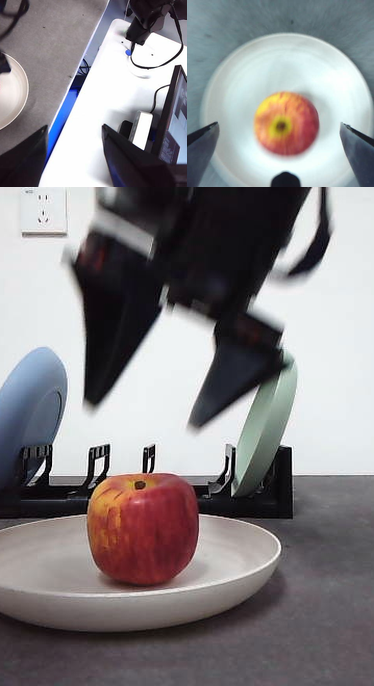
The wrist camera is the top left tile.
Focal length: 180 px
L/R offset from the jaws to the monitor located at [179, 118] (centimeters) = 19.5 right
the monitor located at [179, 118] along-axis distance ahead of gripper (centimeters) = 18.7
